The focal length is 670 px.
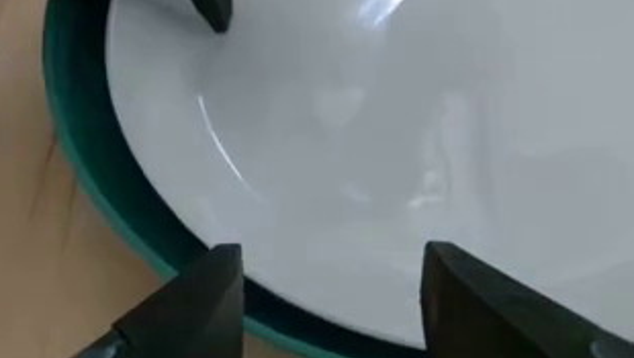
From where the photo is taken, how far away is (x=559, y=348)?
7.2 centimetres

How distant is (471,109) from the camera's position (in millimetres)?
228

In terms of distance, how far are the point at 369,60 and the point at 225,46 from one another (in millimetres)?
51

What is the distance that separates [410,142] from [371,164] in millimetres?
15

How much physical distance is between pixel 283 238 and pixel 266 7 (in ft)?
0.30

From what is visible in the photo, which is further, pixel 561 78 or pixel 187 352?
pixel 561 78

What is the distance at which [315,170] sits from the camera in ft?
0.71

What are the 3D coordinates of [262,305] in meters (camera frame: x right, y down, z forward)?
(-0.014, 0.033, 0.172)

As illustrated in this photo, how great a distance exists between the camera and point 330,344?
0.17 meters

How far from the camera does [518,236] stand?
0.20 metres

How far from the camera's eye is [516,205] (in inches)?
8.28

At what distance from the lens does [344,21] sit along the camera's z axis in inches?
9.56

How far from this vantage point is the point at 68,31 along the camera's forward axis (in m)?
0.21

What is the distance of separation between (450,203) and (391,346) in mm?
59

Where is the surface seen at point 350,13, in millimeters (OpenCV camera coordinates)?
(12, -60, 244)

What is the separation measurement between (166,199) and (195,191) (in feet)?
0.04

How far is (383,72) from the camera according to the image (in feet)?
0.77

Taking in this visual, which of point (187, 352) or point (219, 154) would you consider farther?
point (219, 154)

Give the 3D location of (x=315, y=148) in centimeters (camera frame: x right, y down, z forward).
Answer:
(-0.1, -1.0, 22.1)

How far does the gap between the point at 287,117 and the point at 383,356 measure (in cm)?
9.1

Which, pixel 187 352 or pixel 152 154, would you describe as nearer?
pixel 187 352
